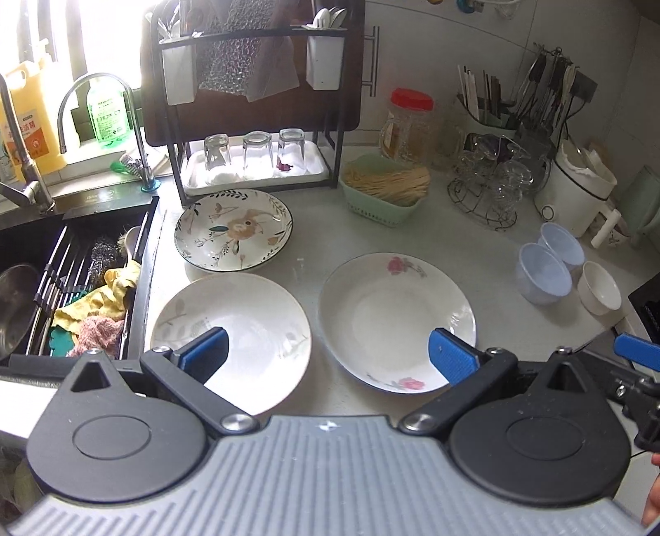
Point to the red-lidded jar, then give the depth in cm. x=408, y=124, 52.7 cm
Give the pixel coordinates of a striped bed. Not in frame
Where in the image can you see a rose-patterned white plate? x=396, y=322
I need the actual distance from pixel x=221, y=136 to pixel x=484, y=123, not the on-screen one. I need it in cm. 56.3
